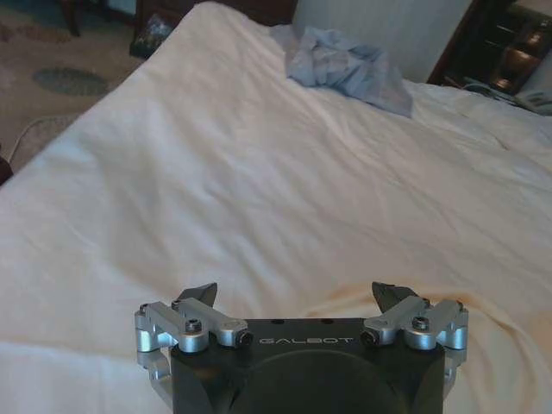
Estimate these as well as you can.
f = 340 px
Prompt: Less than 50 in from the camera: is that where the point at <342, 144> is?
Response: Yes

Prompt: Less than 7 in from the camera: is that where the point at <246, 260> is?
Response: No

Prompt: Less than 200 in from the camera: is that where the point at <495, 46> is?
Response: Yes

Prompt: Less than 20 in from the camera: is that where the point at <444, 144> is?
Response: No

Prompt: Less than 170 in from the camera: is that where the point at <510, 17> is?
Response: Yes

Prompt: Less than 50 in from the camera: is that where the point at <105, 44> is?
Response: No

